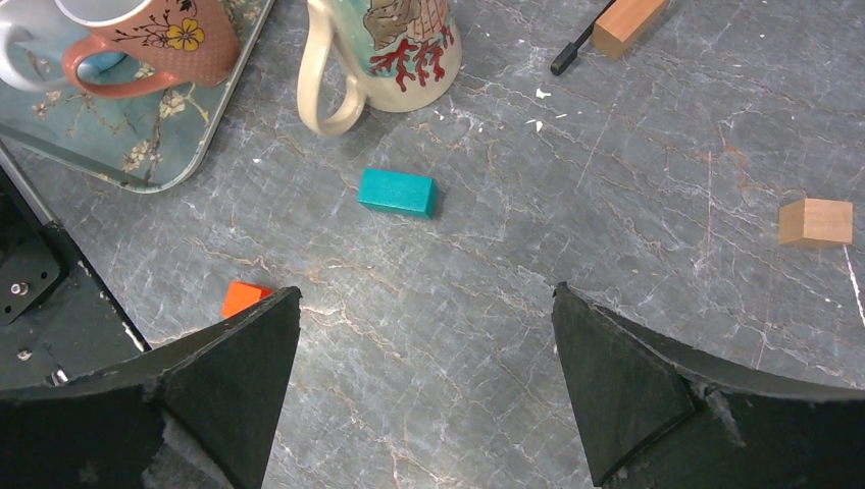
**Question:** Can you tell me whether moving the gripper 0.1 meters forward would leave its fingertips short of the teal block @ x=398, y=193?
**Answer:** Yep.

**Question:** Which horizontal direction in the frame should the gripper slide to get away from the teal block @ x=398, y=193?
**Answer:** Right.

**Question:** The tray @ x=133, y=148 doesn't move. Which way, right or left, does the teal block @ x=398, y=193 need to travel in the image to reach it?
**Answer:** Left.

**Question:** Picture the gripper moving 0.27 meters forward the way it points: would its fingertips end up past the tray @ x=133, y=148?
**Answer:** Yep.

